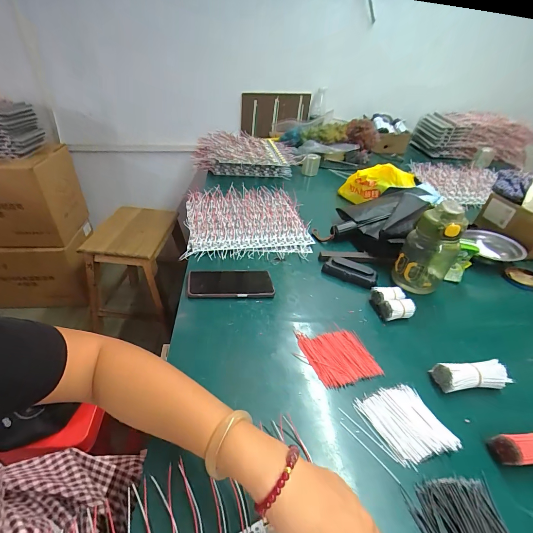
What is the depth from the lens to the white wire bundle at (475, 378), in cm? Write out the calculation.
Edges: (431, 379), (508, 374)
Real size across the line of sight ≈ 10.9 cm
Apparent size = √((508 - 431)² + (379 - 374)²) = 77 px
Focal length ≈ 290 px
Distance from the camera = focal length × real size / apparent size = 290 × 10.9 / 77 = 41.1 cm
